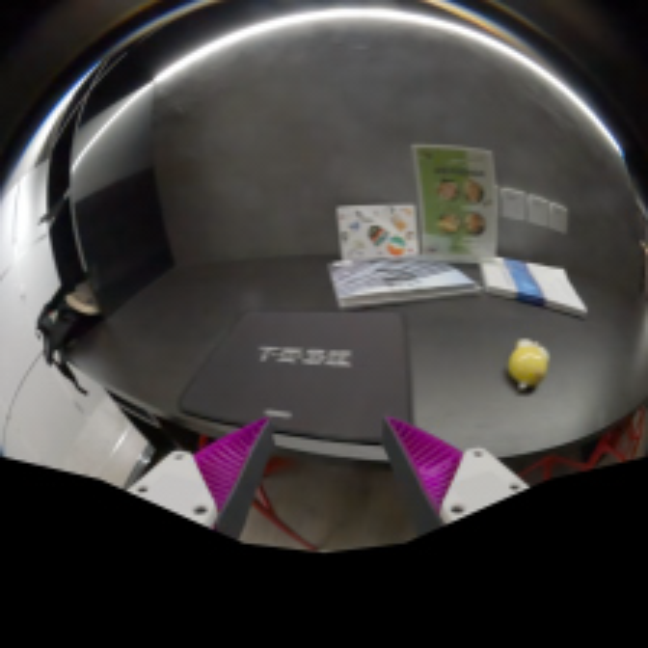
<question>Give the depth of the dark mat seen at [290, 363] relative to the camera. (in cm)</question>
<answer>34.6cm.</answer>
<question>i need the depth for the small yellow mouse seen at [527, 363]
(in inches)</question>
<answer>9.6in.</answer>
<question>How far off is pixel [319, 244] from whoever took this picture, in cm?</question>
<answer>73.5cm.</answer>
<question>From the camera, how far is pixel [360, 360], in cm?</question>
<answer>33.7cm.</answer>
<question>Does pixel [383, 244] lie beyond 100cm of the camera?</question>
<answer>Nope.</answer>
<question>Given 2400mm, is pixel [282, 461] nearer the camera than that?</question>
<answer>Yep.</answer>
